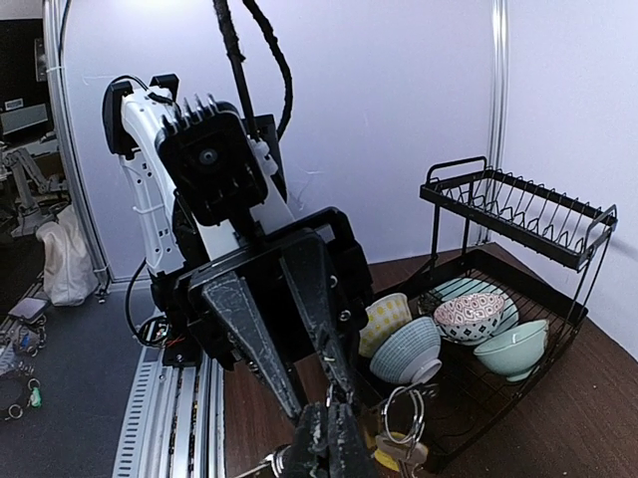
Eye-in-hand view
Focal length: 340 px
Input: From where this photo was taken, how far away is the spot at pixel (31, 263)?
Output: 32.5 in, roughly.
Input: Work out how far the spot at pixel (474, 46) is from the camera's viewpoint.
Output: Looks like 26.7 in.
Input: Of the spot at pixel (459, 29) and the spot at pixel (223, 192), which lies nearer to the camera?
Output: That would be the spot at pixel (223, 192).
